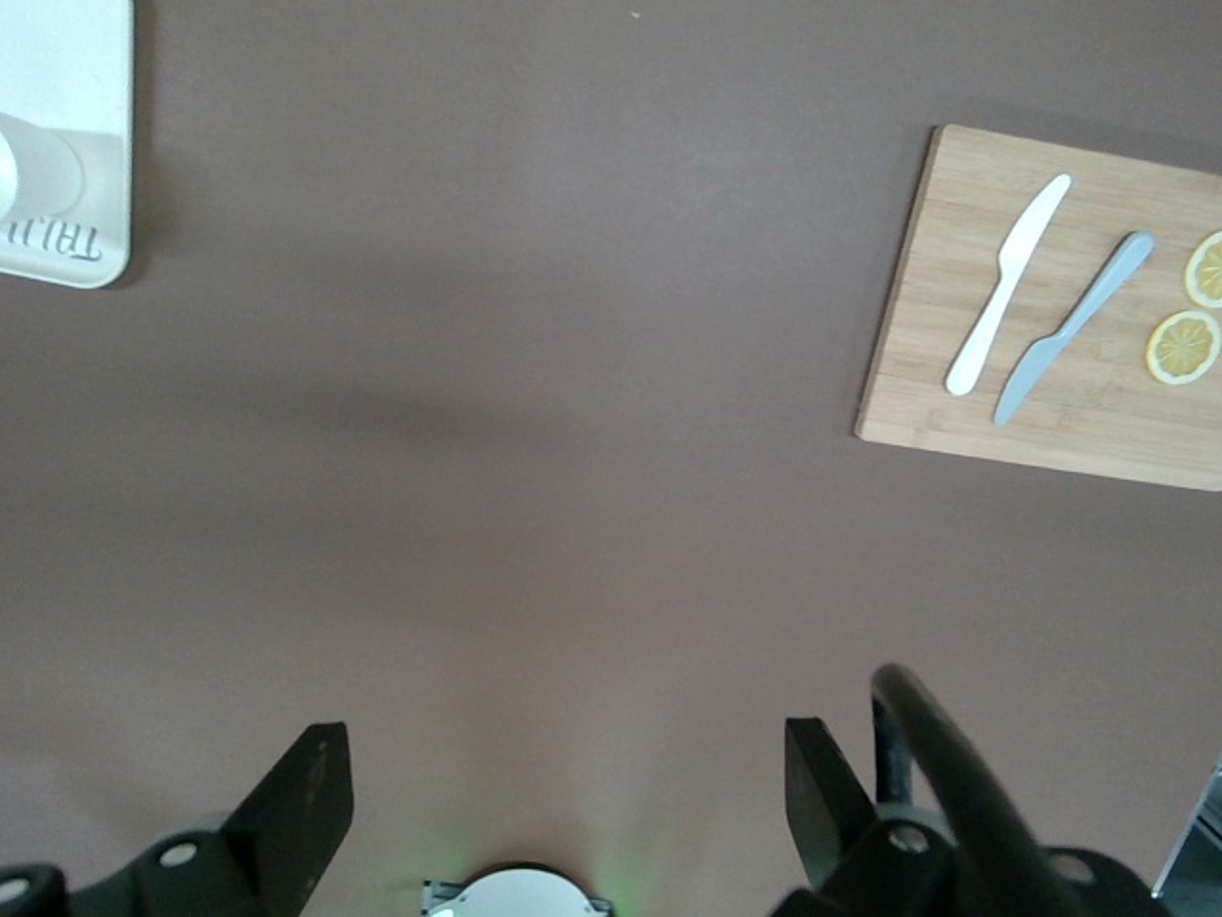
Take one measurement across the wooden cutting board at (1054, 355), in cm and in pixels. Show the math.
Physical size ≈ 24.3 cm
Endpoints: (1038, 465), (1086, 151)
Apparent size = √((1086 − 1038)² + (465 − 151)²) = 318 px
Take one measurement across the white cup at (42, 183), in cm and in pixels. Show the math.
Physical size ≈ 5.7 cm
Endpoints: (42, 128), (42, 214)
Apparent size = 214 − 128 = 86 px
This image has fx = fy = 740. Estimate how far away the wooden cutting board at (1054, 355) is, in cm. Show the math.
Distance from the camera = focal length × physical size ÷ apparent size = 740 × 24.3 ÷ 318 = 56.5 cm
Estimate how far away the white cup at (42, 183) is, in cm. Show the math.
Distance from the camera = focal length × physical size ÷ apparent size = 740 × 5.7 ÷ 86 = 49.0 cm
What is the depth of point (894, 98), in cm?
52.7
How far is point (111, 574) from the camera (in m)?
0.607
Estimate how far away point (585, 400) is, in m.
0.584
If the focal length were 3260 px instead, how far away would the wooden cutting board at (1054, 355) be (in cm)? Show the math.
Distance from the camera = focal length × physical size ÷ apparent size = 3260 × 24.3 ÷ 318 = 249.1 cm
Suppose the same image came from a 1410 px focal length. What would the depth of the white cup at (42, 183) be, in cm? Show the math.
Distance from the camera = focal length × physical size ÷ apparent size = 1410 × 5.7 ÷ 86 = 93.5 cm
